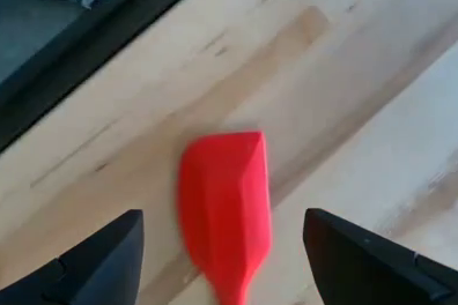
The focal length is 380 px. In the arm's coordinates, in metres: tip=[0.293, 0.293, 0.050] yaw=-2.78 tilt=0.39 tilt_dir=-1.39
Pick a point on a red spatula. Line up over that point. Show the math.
Red spatula: at (222, 188)
Where the gripper would land: (211, 205)
Error right in the picture ≈ 0.005 m
Error up in the picture ≈ 0.007 m
Picture right, in the arm's axes = (cos(yaw), sin(yaw)) = (cos(-2.78), sin(-2.78)) = (-0.935, -0.354)
Picture up, in the arm's axes = (-sin(yaw), cos(yaw)) = (0.354, -0.935)
Move = error right * picture right + error up * picture up = 0.005 * (-0.935, -0.354) + 0.007 * (0.354, -0.935) = (-0.002, -0.008) m
New position = tip + move = (0.293, 0.293) + (-0.002, -0.008) = (0.291, 0.285) m
Distance to move = sqrt((-0.002)^2 + (-0.008)^2) = 0.008 m
Lined up to begin with (within 0.02 m)? 0.008 < 0.02, so yes
